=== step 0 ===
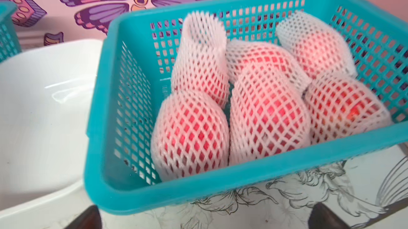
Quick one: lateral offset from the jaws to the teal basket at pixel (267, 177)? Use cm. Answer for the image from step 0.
3.9 right
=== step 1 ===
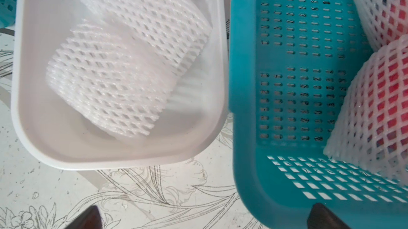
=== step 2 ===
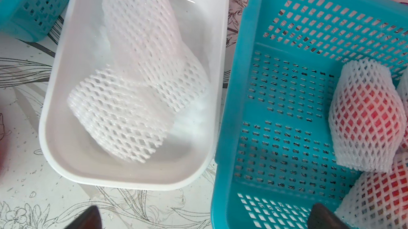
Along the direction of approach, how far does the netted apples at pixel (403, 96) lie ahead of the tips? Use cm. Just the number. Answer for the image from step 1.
8.9
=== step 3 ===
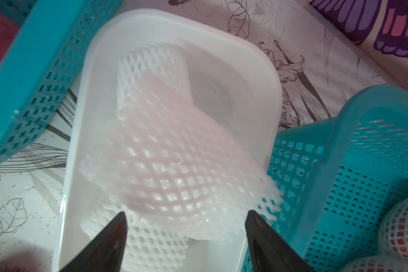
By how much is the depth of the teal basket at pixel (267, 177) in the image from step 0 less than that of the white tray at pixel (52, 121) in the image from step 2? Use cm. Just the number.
6.3
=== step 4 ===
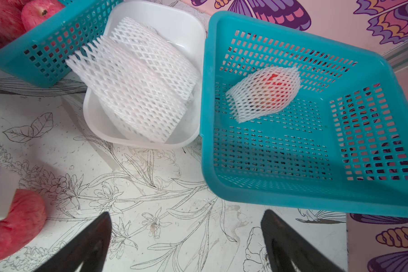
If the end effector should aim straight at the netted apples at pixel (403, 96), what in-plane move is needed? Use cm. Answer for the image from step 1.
15.6 right, 1.4 up
